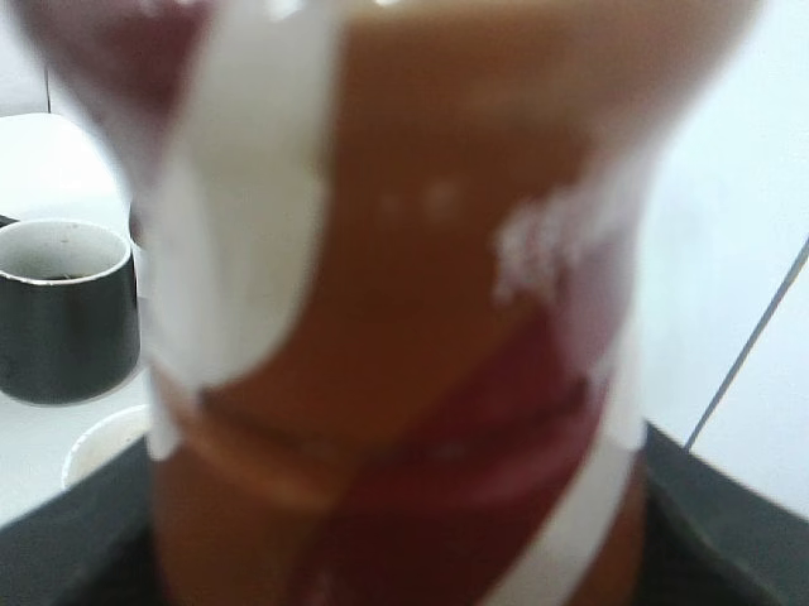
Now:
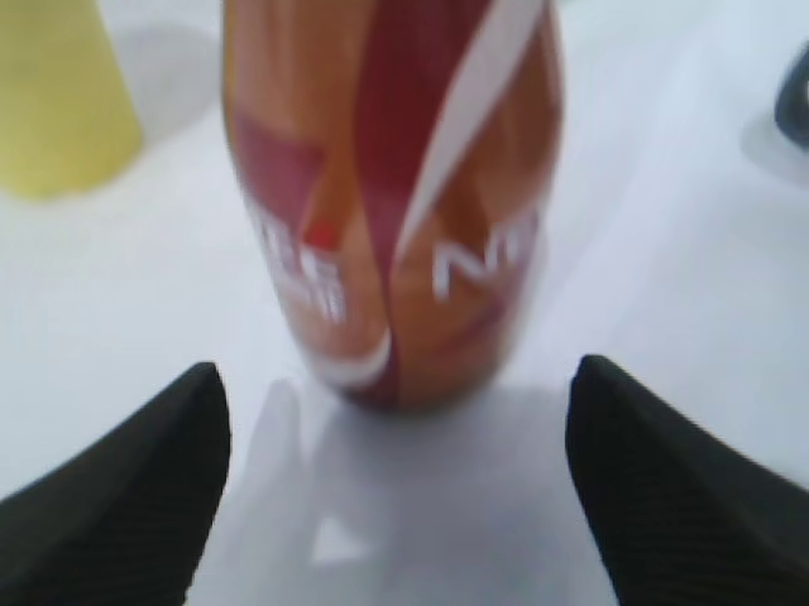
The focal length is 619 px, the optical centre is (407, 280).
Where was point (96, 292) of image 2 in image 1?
out of view
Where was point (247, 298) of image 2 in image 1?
out of view
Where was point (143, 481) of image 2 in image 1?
on the gripper
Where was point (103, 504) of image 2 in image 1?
on the gripper
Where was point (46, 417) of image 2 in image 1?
out of view
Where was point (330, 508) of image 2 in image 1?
out of view
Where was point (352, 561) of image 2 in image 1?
out of view
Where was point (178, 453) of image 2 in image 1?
on the gripper
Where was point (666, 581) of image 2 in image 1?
on the gripper
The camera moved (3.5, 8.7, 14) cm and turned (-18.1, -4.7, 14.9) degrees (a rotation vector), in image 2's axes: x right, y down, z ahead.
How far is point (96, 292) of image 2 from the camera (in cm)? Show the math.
Match in image 1: out of view, so can't triangulate
Depth ~ 17.8 cm
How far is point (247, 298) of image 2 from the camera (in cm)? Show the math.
Match in image 1: out of view, so can't triangulate
Depth ~ 17.3 cm
